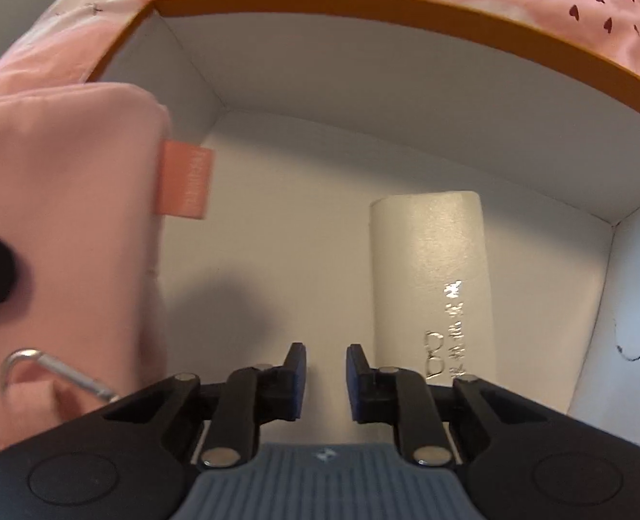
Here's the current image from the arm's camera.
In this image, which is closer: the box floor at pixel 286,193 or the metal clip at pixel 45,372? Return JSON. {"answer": "metal clip"}
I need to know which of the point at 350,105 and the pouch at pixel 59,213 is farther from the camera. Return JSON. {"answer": "point at 350,105"}
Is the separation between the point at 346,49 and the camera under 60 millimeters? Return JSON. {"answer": false}
